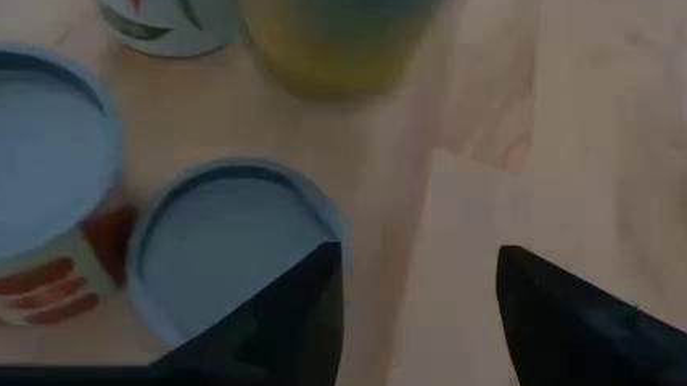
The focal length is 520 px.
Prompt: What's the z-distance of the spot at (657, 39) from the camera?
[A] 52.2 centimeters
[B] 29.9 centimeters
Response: [B]

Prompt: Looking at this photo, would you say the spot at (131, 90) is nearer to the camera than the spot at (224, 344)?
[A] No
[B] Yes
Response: [A]

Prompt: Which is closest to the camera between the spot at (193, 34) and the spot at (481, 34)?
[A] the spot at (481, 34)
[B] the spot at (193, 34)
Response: [B]

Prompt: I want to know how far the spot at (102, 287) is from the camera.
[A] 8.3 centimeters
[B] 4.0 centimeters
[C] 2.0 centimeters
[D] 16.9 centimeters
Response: [D]

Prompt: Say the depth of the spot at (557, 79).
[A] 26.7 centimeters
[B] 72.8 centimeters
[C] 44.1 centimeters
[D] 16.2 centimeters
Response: [A]

